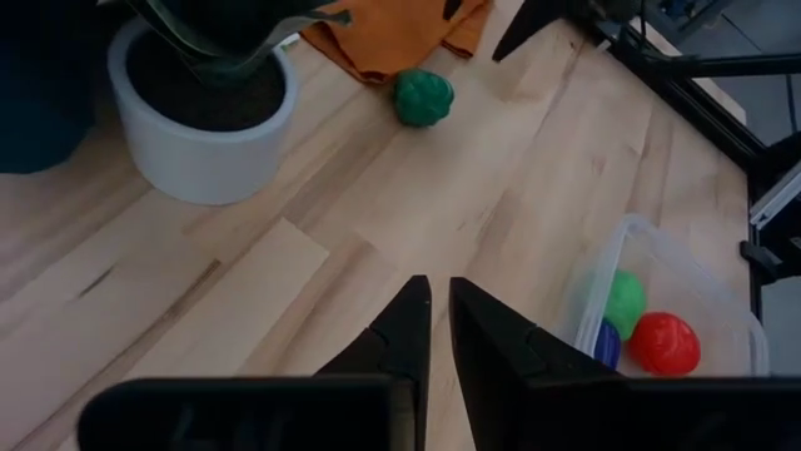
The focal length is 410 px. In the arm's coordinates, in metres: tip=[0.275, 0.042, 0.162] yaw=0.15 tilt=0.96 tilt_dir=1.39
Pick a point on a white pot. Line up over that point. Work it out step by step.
White pot: pixel (199, 119)
Going straight down, the gripper lands at: (300, 393)
Gap right in the picture ≈ -0.086 m
Gap up in the picture ≈ 0.116 m
Picture right, in the arm's axes = (cos(yaw), sin(yaw)) = (cos(0.15), sin(0.15)) = (0.989, 0.149)
Picture up, in the arm's axes = (-sin(yaw), cos(yaw)) = (-0.149, 0.989)
Move = gap right × picture right + gap up × picture up = -0.086 × (0.989, 0.149) + 0.116 × (-0.149, 0.989) = (-0.102, 0.102) m
Target = tip + move = (0.275, 0.042) + (-0.102, 0.102) = (0.173, 0.144) m
Length of the move = √((-0.102)² + 0.102²) = 0.144 m
Lined up to begin with (within 0.02 m)? 0.144 ≥ 0.02, so no
